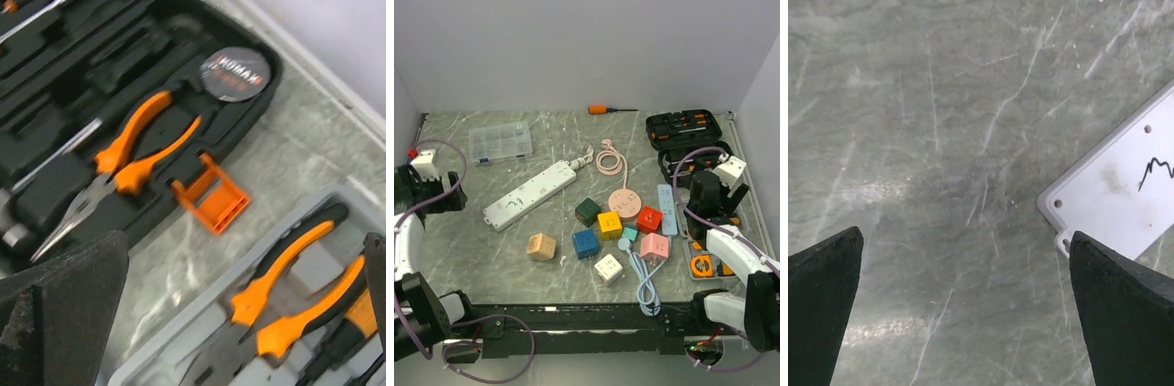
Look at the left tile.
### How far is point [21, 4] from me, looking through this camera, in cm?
37.9 cm

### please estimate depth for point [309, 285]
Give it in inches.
9.8 in

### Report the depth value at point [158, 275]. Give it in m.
0.285 m

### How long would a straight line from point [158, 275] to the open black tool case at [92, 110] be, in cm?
14.2 cm

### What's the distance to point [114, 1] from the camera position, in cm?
37.0 cm

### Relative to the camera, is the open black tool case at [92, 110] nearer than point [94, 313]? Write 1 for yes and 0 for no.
0

